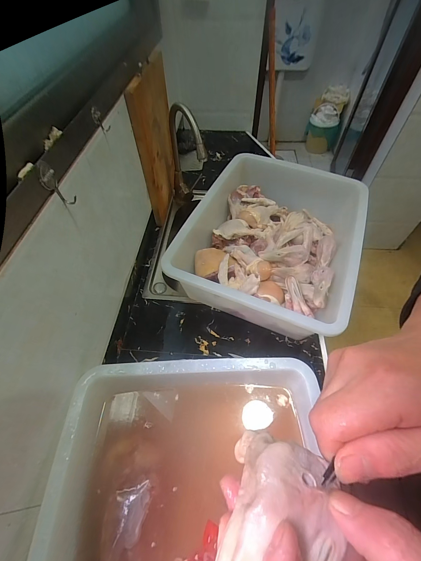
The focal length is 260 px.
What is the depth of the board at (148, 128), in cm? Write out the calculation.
Edge pixels: (142, 67), (162, 226)
Actual span ≈ 46.8 cm
Apparent span = √((162 − 142)² + (226 − 67)²) = 160 px
Depth = focal length × actual span ÷ apparent span = 260 × 46.8 ÷ 160 = 76.0 cm
